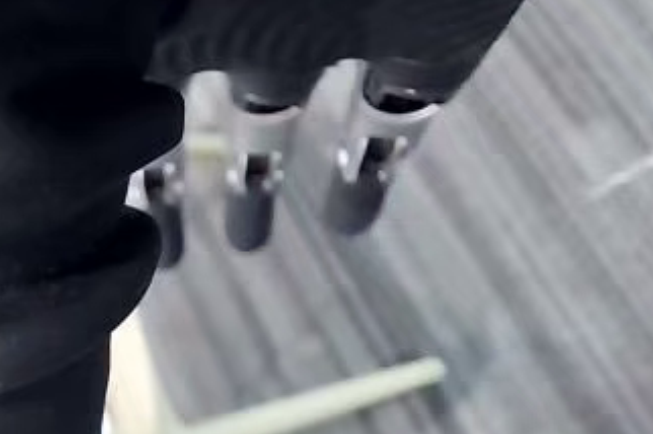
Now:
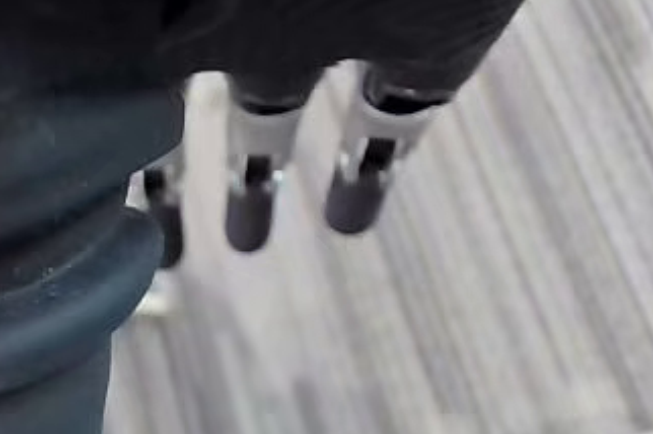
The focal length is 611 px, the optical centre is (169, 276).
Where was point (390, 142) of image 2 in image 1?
on the gripper
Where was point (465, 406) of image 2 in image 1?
[600, 108]
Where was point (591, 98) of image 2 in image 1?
out of view
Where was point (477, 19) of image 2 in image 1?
on the gripper
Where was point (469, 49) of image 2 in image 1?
on the gripper
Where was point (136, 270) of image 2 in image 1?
on the gripper
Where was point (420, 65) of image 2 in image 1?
on the gripper
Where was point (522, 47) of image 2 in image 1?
out of view
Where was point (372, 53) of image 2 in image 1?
on the gripper
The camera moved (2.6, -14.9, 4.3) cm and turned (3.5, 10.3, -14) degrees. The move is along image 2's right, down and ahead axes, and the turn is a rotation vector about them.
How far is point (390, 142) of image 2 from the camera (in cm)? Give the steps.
In image 1: it moves with the camera, so can't triangulate
Depth ≈ 15.1 cm
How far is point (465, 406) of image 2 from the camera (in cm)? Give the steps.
In image 1: (600, 108)
Lens distortion: small
Corrected for the turn = (600, 108) rotated by (-3.5, -10.3, 14) degrees = (470, 246)
Disparity in y = 246 - 406 = -160 px
Pixels from centre = 246 - 276 = -30 px
Depth = (focal length * move down - pixels from centre * move ahead) / disparity = (611 * (-14.9) - (-30) * 4.3) / (-160) = (-9103.9 - (-129)) / (-160) = -8974.9 / (-160) = 56.1 cm
